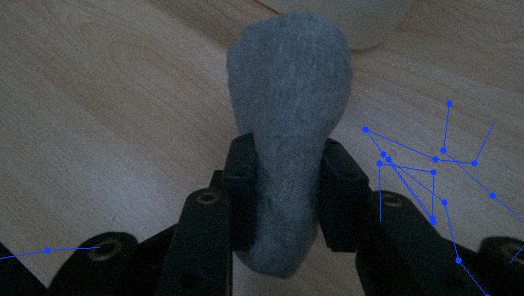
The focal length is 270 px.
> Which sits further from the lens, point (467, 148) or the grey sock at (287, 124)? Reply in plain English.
From the camera's viewpoint, the farther of the grey sock at (287, 124) and point (467, 148) is point (467, 148).
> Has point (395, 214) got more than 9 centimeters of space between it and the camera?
no
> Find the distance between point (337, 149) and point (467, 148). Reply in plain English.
A straight line from point (337, 149) to point (467, 148) would be 11.4 centimeters long.
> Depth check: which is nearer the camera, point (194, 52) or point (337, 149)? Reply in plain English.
Out of point (194, 52) and point (337, 149), closest to the camera is point (337, 149).
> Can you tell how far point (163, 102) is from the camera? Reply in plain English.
Along the camera's viewing axis, point (163, 102) is 17.6 centimeters out.
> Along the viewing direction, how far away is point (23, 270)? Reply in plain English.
Point (23, 270) appears at a camera distance of 15.8 centimeters.
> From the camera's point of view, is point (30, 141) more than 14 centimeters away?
yes
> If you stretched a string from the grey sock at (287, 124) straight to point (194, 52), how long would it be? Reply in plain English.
The 3D distance between the grey sock at (287, 124) and point (194, 52) comes to 12.6 centimeters.
